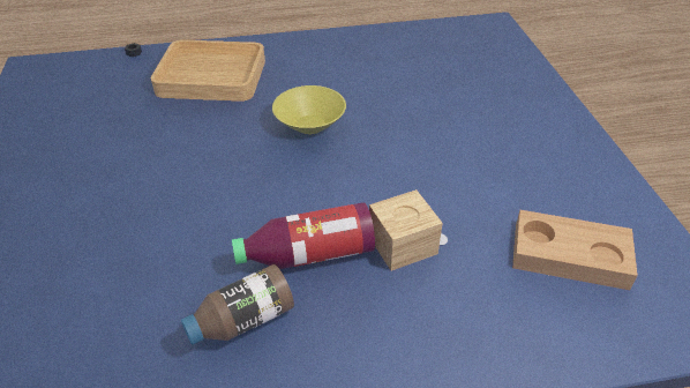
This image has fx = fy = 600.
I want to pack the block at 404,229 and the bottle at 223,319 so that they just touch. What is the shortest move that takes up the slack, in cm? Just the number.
13.2
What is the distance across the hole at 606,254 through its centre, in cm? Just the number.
3.9
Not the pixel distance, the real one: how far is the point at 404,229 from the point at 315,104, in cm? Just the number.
34.3
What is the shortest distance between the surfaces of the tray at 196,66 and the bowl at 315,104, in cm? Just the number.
7.4
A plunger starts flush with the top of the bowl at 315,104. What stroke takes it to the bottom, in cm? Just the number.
3.5
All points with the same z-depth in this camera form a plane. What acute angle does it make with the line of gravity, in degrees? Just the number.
43
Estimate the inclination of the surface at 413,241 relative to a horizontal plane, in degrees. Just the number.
90
